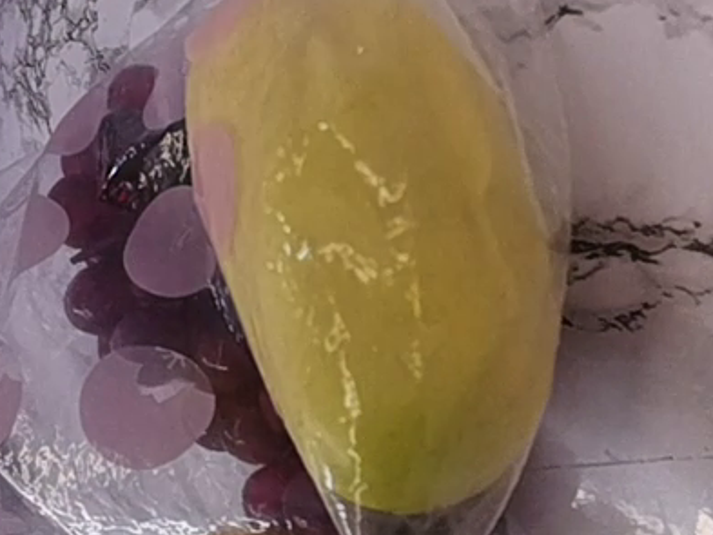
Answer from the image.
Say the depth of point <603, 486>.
Point <603, 486> has a depth from the camera of 0.121 meters.
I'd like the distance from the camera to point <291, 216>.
From the viewpoint of this photo, point <291, 216> is 0.083 meters away.
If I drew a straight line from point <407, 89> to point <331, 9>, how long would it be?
Point <407, 89> and point <331, 9> sit about 0.019 meters from each other.
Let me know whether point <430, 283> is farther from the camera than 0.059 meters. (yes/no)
yes
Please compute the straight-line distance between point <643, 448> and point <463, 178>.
The straight-line distance between point <643, 448> and point <463, 178> is 0.074 meters.
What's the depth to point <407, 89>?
From the lens, point <407, 89> is about 0.083 meters away.
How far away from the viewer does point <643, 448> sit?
Looking through the camera, point <643, 448> is about 0.114 meters away.
